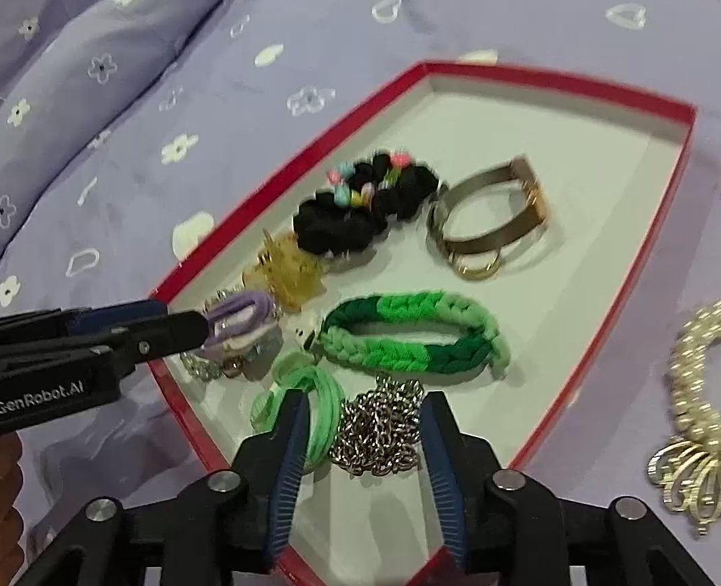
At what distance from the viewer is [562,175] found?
20.3cm

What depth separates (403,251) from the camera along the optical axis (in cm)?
21.4

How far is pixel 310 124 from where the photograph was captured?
1.018 feet

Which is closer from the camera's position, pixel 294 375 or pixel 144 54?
pixel 294 375

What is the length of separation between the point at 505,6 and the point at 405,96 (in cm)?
14.5

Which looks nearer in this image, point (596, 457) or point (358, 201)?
point (596, 457)

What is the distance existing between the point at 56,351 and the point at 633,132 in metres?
0.307

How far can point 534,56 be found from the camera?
26.7cm

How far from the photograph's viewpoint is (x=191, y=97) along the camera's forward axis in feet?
1.415

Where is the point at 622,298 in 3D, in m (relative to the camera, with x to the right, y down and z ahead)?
(0.090, 0.002, 0.124)

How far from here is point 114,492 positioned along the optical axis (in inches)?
6.67

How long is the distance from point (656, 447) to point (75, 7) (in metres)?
0.933

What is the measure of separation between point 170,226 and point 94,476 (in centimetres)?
19.3

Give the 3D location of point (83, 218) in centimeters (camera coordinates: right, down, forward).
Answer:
(-29.2, -7.9, 36.7)

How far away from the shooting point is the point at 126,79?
0.485m

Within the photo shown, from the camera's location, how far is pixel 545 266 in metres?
0.175

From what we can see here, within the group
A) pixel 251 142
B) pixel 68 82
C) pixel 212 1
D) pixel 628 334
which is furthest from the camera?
pixel 212 1
